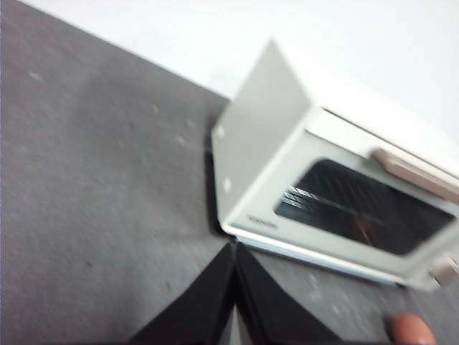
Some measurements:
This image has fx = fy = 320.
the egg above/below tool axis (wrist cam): 251 millimetres down
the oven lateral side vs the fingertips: right
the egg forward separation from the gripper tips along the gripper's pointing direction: 205 millimetres
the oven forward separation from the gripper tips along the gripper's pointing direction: 199 millimetres
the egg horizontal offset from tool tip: 217 millimetres to the right
